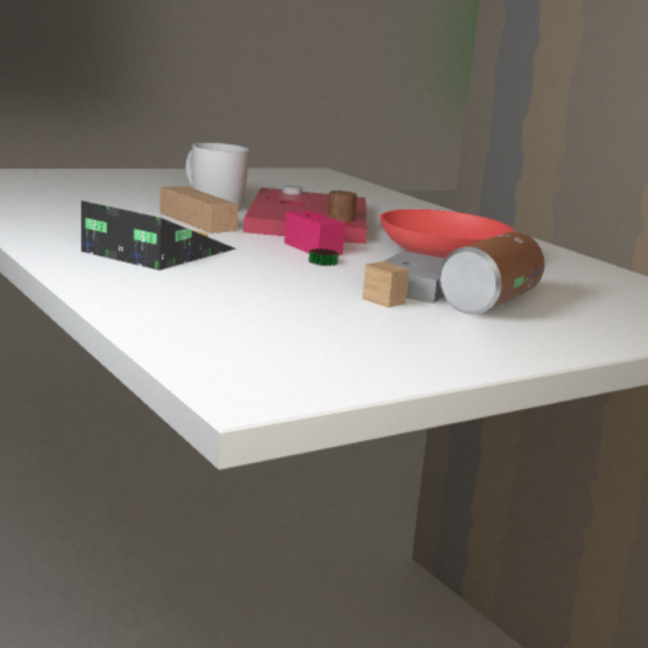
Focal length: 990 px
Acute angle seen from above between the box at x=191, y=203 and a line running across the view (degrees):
50
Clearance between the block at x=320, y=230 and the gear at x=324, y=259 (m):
0.006
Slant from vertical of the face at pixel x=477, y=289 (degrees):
0
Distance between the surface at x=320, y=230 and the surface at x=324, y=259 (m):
0.044
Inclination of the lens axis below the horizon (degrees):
18
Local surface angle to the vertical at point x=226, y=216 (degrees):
0
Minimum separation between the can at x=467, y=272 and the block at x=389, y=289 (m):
0.030
